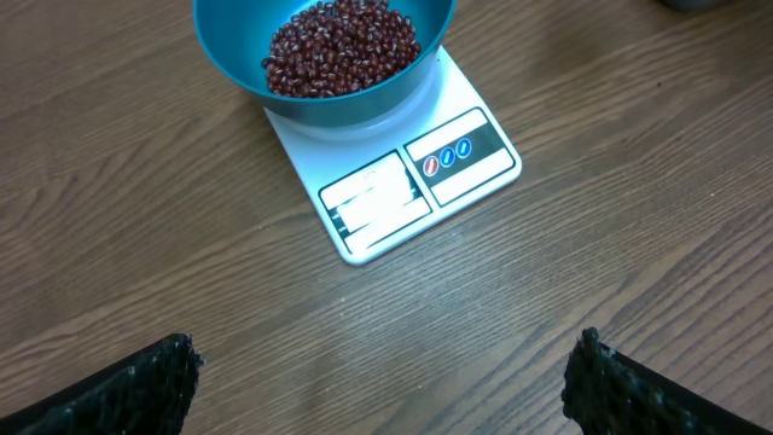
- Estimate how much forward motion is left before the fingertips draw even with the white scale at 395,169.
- 8.2 in
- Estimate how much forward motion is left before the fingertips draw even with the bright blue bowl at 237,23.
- 9.5 in
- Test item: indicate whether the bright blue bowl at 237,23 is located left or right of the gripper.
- left
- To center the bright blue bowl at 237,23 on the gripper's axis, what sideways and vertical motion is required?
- 4.3 in left, 2.9 in up
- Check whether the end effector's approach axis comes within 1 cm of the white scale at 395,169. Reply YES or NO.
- NO
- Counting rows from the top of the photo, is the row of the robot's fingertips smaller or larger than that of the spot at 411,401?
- smaller
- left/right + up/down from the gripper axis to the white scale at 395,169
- 0.2 in right, 1.0 in down
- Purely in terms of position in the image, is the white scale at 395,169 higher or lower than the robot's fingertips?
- higher
